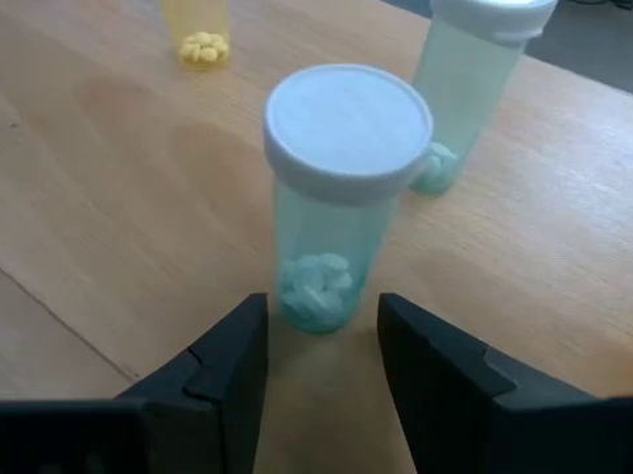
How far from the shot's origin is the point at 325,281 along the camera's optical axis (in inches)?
3.55

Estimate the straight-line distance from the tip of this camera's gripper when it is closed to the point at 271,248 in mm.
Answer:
27

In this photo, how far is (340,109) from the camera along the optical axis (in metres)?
0.07

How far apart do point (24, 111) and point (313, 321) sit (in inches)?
5.07

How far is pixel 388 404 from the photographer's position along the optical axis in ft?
0.34

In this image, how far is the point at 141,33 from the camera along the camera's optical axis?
0.576 ft

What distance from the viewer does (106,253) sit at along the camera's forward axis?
118mm

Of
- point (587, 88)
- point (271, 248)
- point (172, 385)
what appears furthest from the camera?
point (587, 88)

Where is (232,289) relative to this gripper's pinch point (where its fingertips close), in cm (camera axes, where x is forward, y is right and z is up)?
(0.6, -2.6, 0.4)

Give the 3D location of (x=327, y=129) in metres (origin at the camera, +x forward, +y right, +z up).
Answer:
(0.064, 0.002, 0.016)

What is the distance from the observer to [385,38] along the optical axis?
0.19 metres

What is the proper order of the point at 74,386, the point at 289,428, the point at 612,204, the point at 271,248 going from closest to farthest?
the point at 289,428
the point at 271,248
the point at 612,204
the point at 74,386

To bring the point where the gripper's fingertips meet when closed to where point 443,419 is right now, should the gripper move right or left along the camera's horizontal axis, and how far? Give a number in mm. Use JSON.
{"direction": "right", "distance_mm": 18}

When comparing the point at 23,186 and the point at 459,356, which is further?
the point at 23,186

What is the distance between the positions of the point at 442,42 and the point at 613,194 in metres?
0.09

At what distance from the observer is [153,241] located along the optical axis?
0.12 metres

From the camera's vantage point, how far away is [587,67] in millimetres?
1917

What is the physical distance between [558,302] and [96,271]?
0.13 metres

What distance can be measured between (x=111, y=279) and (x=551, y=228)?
13.2 cm

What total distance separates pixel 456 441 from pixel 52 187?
5.13 inches

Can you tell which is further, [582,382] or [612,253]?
[612,253]

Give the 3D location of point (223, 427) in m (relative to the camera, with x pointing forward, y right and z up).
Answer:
(0.060, -0.013, -0.027)

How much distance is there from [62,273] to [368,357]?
0.09m

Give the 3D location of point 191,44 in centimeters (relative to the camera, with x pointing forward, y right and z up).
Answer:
(16.2, -4.9, 7.5)

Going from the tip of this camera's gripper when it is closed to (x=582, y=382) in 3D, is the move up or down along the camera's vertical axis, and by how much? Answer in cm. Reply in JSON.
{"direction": "down", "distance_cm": 1.8}

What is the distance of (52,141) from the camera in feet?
0.46
